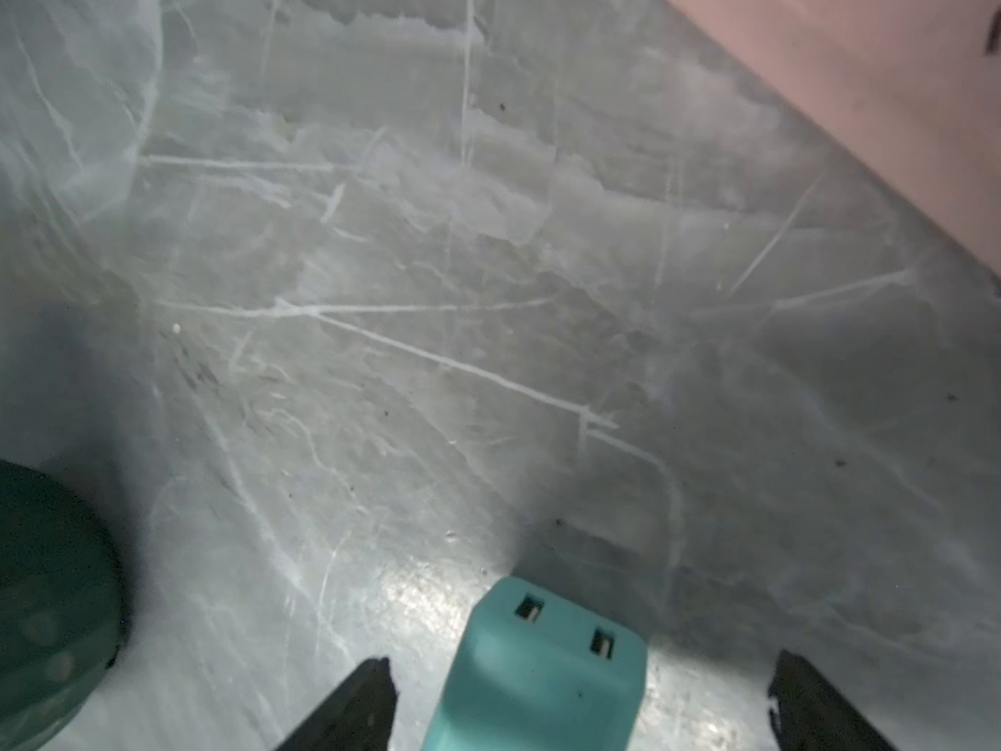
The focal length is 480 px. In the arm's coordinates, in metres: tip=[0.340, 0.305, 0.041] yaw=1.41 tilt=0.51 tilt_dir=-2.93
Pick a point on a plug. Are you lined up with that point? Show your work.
Plug: pixel (534, 728)
Going straight down, the gripper lands at: (572, 685)
Gap right in the image ≈ -0.007 m
Gap up in the image ≈ -0.006 m
Image right, in the arm's axes = (cos(yaw), sin(yaw)) = (cos(1.41), sin(1.41)) = (0.160, 0.987)
Image up, in the arm's axes = (-sin(yaw), cos(yaw)) = (-0.987, 0.160)
Move = gap right × image right + gap up × image up = -0.007 × (0.160, 0.987) + (-0.006) × (-0.987, 0.160) = (0.005, -0.008) m
Goal = tip + move = (0.340, 0.305) + (0.005, -0.008) = (0.345, 0.297) m
Distance to move = √(0.005² + (-0.008)²) = 0.009 m
Lined up (within 0.02 m)? 0.009 < 0.02, so yes
